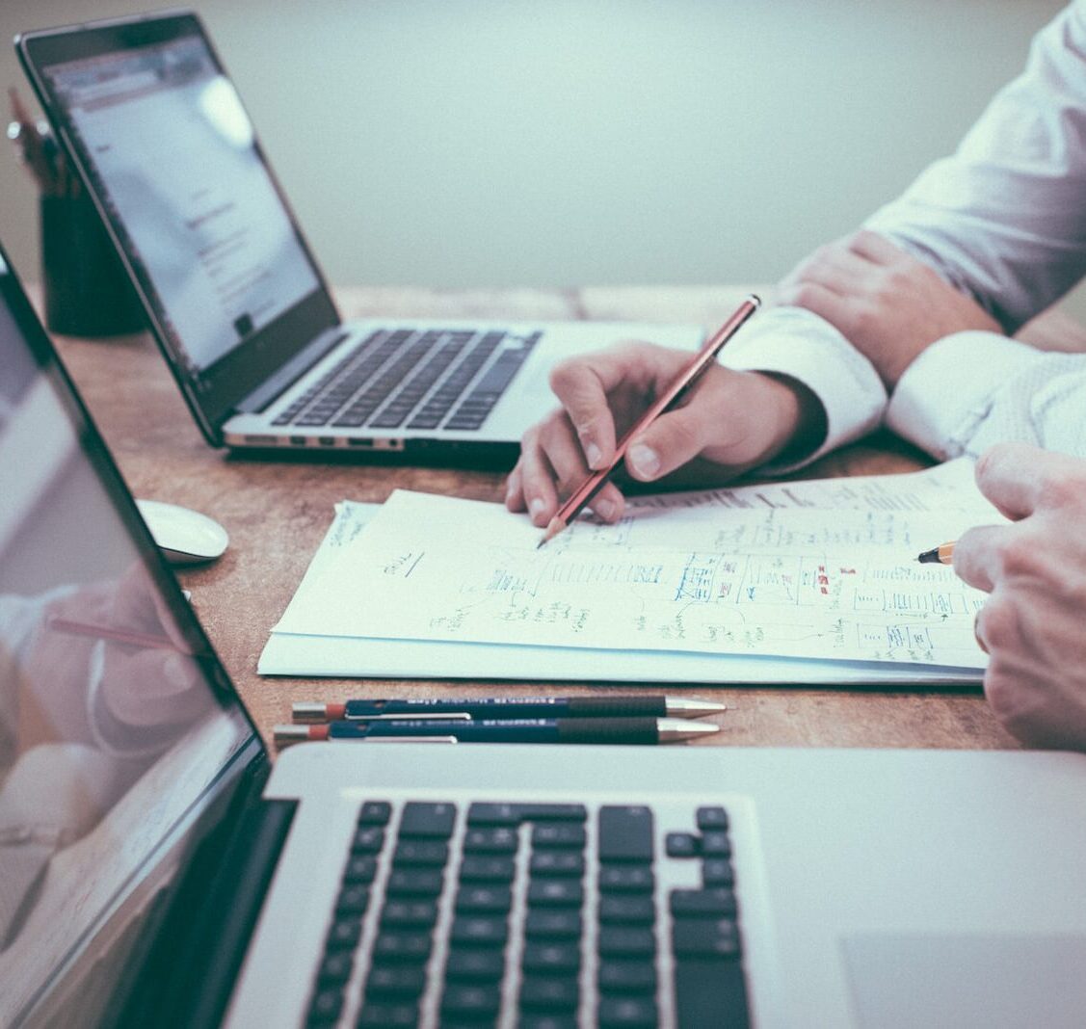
Q: What's the distance to the white paper @ (x=664, y=576) from the camera position, in cm? Roughly is fine. Write numbers in words.
A: Fifty-four centimetres.
Q: What's the distance to the red pencil @ (x=651, y=417) from the camera position, in cm? Roughly is fine. Write numbers in words.
A: Sixty centimetres.
Q: What's the distance to the black pen @ (x=502, y=731) from the camera position, in cm? Roughly is fine. Write numbers in words.
A: Forty-seven centimetres.
Q: What's the distance to the spot at (x=254, y=847) from the camera position, in cm? Roughly is fine. Write numbers in words.
A: Forty-three centimetres.
Q: What's the distance to the spot at (x=379, y=625) from the camera position, in cm? Roughly is fine. Write numbers in words.
A: Fifty-two centimetres.
Q: What's the distance to the spot at (x=1085, y=37) from the camera position, in cm? Roughly is fine. Write numbers in words.
A: Seventy-seven centimetres.
